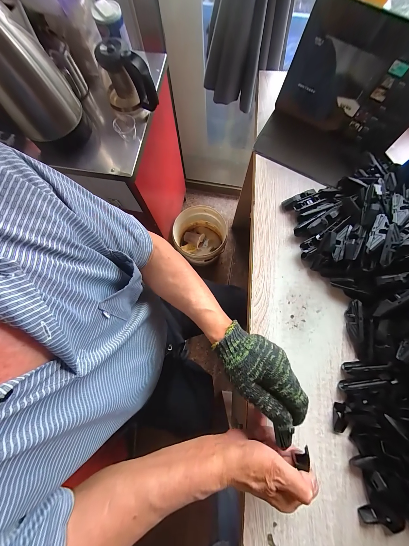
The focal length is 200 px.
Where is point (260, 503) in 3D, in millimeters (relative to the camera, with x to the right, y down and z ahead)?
(84, 346, 302)

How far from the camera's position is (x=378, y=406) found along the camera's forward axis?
313 mm

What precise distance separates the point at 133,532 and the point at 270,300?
353mm

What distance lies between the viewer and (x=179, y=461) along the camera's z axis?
27.0 centimetres

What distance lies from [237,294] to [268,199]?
1.273ft

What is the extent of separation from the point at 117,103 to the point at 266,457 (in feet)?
2.56

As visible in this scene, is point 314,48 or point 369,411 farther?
point 314,48

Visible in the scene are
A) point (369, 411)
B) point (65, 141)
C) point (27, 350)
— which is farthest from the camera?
point (65, 141)

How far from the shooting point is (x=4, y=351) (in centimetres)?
16.1

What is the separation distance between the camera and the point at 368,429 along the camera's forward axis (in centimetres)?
30.8

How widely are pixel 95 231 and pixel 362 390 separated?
0.46m

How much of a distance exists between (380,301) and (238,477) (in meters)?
0.34

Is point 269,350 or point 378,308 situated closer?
point 269,350

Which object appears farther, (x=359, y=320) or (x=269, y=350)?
(x=359, y=320)

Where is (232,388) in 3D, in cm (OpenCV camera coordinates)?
(14.2, 57.9, 101.1)

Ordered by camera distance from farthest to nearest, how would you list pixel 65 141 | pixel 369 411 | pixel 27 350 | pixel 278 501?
pixel 65 141
pixel 369 411
pixel 278 501
pixel 27 350

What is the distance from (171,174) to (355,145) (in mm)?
759

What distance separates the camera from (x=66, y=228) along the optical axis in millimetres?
216

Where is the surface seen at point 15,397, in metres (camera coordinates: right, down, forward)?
(-0.155, 0.102, 0.166)

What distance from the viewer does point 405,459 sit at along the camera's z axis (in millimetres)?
285

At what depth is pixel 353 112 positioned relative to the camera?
41.5 cm

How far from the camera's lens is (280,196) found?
0.42m

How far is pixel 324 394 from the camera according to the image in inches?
13.38
